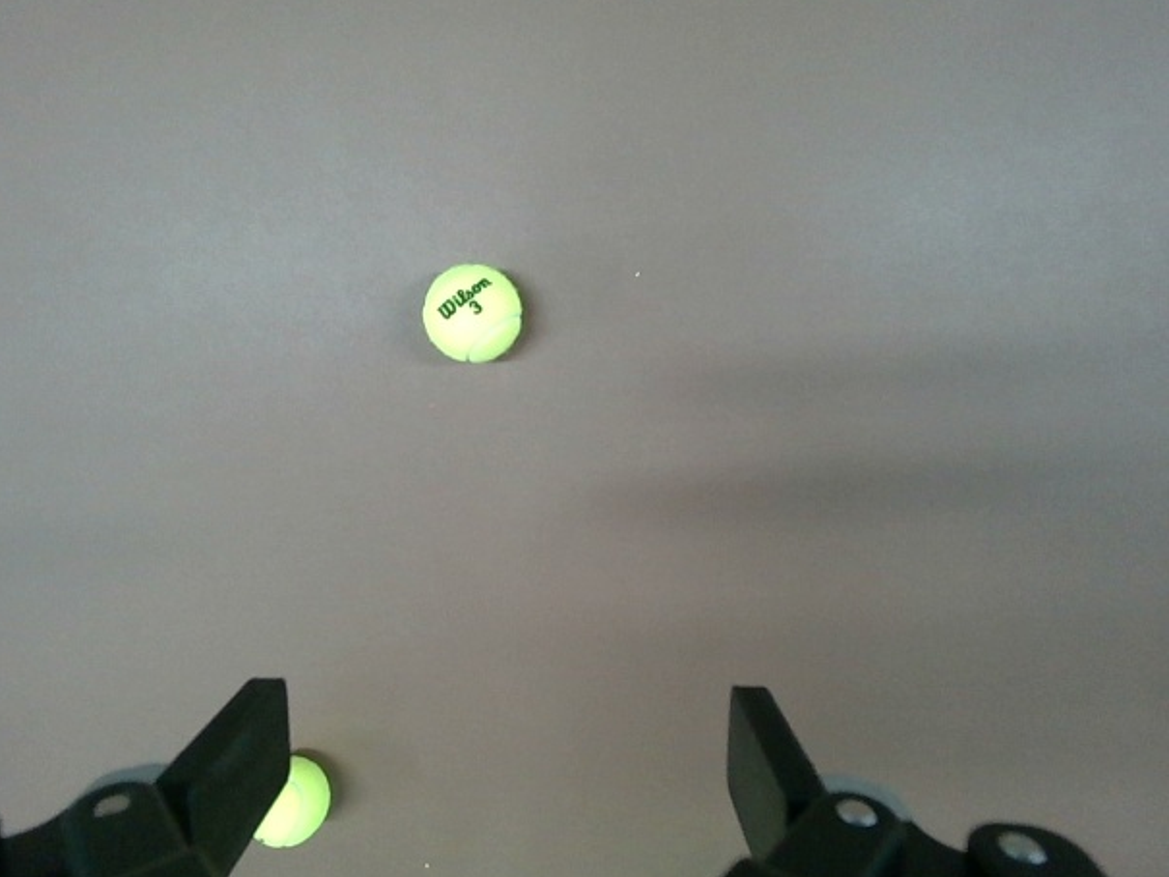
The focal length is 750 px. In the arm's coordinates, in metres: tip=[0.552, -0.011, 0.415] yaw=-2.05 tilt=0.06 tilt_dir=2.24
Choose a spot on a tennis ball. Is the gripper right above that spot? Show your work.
Tennis ball: at (470, 311)
Where the gripper would land: (556, 449)
Error right in the image ≈ -0.053 m
Error up in the image ≈ 0.103 m
Image right, in the arm's axes = (cos(yaw), sin(yaw)) = (cos(-2.05), sin(-2.05)) = (-0.461, -0.887)
Image up, in the arm's axes = (-sin(yaw), cos(yaw)) = (0.887, -0.461)
Move = error right × image right + error up × image up = -0.053 × (-0.461, -0.887) + 0.103 × (0.887, -0.461) = (0.116, 0.000) m
Target = tip + move = (0.552, -0.011) + (0.116, 0.000) = (0.668, -0.011) m
Length of the move = √(0.116² + 0.000²) = 0.116 m
Lined up (within 0.02 m)? 0.116 ≥ 0.02, so no
